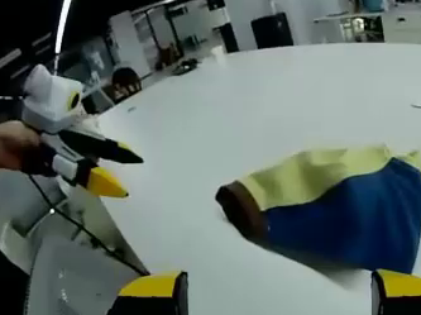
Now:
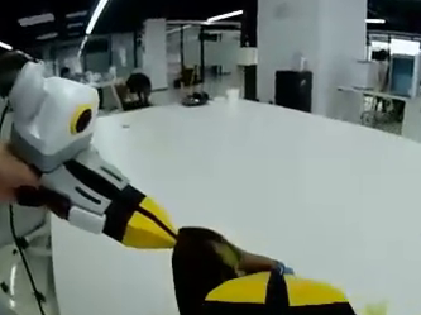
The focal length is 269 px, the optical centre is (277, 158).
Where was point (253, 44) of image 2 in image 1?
[221, 5]
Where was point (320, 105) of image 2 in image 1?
[301, 39]
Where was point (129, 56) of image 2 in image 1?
[105, 57]
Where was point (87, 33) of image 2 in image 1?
[57, 52]
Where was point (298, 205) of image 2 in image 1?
[302, 109]
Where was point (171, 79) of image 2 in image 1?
[152, 63]
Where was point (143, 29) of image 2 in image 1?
[110, 28]
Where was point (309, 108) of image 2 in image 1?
[291, 43]
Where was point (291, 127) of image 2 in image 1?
[278, 59]
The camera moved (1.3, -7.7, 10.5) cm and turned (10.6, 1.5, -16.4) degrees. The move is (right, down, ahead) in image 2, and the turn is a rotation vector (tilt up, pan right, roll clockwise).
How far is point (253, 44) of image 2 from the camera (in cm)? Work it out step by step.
Same point in image 1: (221, 5)
Lens distortion: too large to triangulate
Depth ≈ 339.8 cm
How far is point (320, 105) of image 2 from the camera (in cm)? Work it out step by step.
Same point in image 1: (301, 39)
Lens distortion: too large to triangulate
Depth ≈ 291.7 cm
